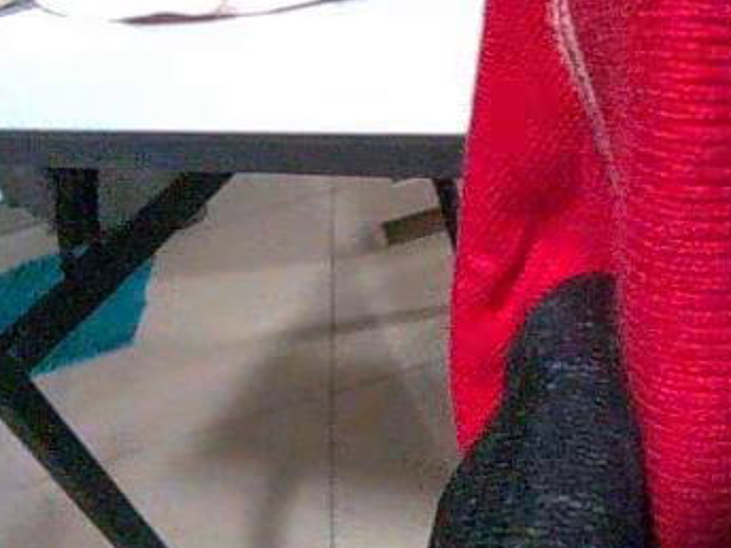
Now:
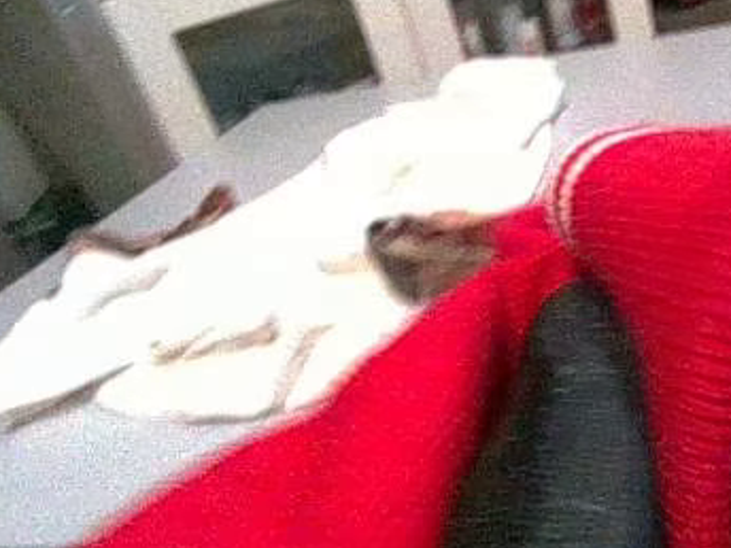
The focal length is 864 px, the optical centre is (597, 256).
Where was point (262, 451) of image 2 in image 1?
on the gripper
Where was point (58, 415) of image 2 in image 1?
out of view
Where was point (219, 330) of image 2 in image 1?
out of view
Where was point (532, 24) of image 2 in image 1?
out of view
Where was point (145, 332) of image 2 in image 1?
out of view
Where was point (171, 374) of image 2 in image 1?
out of view
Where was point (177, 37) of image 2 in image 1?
out of view
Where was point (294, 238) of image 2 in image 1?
out of view
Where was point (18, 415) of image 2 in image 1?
out of view
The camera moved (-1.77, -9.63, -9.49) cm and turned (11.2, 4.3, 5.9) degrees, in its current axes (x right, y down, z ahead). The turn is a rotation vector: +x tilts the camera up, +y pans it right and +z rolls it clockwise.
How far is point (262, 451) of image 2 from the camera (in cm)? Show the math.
Same point in image 1: it moves with the camera, so can't triangulate
Depth ~ 8.6 cm
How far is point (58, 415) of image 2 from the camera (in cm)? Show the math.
Same point in image 1: out of view, so can't triangulate
Depth ~ 50.3 cm
